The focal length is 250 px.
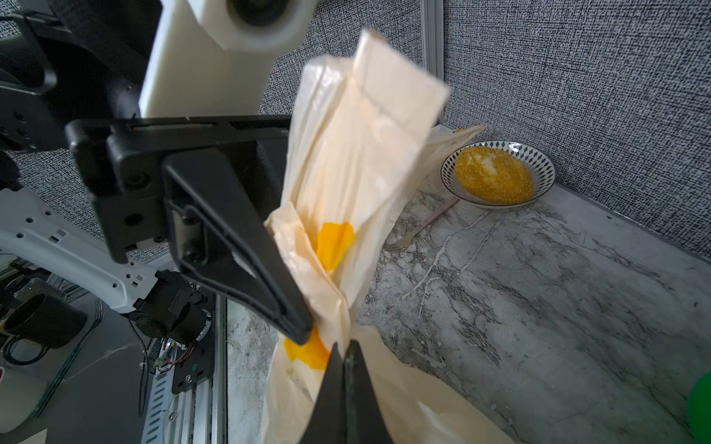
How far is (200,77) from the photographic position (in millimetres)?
98

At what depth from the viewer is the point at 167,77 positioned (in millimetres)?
94

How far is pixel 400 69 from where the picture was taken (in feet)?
0.224

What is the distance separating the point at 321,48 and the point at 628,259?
71.1cm

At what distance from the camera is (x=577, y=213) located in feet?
1.487

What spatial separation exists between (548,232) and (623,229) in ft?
0.339

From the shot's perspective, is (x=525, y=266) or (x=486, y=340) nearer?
(x=486, y=340)

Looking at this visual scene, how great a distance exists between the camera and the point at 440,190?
0.587 meters

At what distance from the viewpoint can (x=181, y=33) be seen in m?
0.082

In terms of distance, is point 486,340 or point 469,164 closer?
point 486,340

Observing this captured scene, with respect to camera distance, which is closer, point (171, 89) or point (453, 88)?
point (171, 89)

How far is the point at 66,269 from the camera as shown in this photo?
0.330 metres

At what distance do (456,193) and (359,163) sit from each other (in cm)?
51.4

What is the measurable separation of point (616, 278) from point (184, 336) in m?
0.710

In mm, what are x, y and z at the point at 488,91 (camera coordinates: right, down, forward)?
(359, -291, 626)

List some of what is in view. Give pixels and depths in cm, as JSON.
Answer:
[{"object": "bowl", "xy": [496, 177], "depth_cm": 47.9}]

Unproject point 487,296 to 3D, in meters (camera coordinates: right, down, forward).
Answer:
(0.226, 0.121, 0.399)

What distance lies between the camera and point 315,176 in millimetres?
93
